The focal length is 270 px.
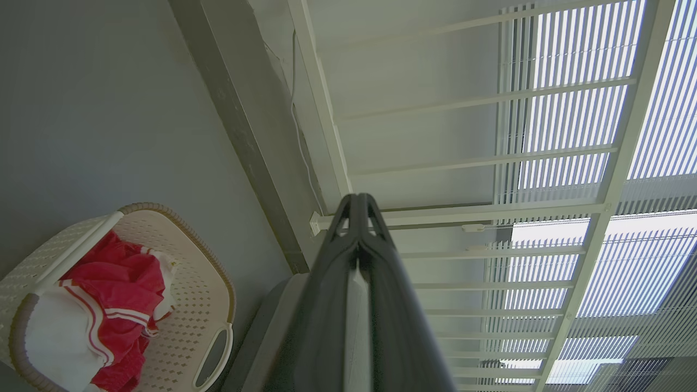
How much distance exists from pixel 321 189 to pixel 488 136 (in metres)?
0.674

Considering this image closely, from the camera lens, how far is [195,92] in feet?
1.986

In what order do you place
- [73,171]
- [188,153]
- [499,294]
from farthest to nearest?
[499,294] > [188,153] > [73,171]

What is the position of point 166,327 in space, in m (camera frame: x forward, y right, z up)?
(0.459, -0.323, -0.251)

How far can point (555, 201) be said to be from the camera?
2.803 feet

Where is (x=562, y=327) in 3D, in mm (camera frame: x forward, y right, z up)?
(1079, 912, -596)

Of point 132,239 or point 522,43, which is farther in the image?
point 522,43

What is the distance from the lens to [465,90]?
88.9 cm

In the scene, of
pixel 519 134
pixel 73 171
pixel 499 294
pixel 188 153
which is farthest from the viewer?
pixel 499 294

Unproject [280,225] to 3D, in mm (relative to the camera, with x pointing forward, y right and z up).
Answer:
(857, -215, -122)

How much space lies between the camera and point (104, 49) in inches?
16.43

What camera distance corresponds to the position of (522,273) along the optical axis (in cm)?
106.4

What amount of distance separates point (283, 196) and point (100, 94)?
1.611ft

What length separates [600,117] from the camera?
28.56 inches

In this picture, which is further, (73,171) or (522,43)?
(522,43)

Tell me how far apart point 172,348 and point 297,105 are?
79.7cm

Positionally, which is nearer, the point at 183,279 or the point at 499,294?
the point at 183,279

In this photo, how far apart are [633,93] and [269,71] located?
3.244 ft

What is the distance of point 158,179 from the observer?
0.499 meters

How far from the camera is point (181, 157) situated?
0.555 m

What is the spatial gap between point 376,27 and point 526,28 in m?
0.418

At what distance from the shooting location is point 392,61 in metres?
0.880

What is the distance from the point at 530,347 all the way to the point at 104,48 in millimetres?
1833
